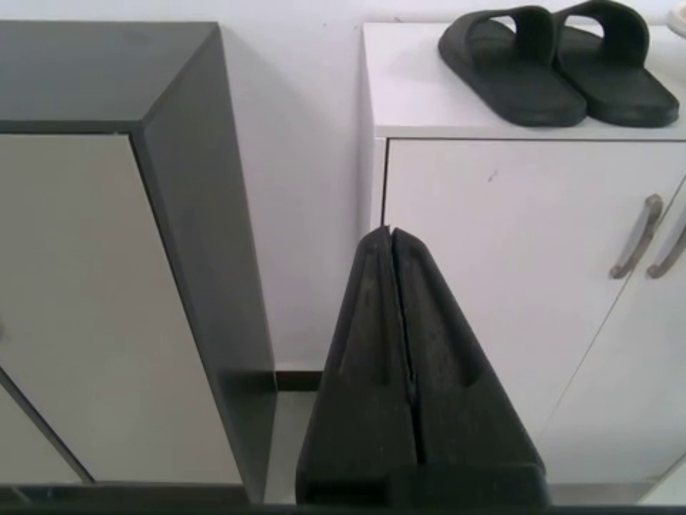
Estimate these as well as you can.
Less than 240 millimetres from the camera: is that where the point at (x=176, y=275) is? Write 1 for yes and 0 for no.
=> 0
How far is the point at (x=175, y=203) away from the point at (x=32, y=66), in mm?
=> My estimate is 209 millimetres.
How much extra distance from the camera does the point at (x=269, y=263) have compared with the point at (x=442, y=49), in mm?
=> Just about 389 millimetres.
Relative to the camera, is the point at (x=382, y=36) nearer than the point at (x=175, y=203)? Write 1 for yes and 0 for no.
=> 0
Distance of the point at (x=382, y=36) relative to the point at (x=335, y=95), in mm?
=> I get 124 millimetres.
